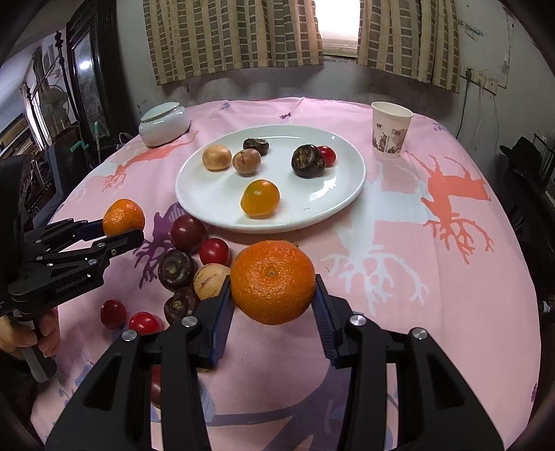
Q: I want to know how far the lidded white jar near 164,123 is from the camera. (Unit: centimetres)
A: I'd say 41.0 centimetres.
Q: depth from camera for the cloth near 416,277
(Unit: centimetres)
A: Depth: 16.8 centimetres.
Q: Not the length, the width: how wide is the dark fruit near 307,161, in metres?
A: I'd estimate 0.044 metres.
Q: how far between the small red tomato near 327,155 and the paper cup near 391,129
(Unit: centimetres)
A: Just about 11.7 centimetres.
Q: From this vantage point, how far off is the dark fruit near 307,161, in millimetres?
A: The camera is 267 millimetres from the dark fruit near 307,161.
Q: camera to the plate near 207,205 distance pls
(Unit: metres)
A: Close to 0.261 metres.
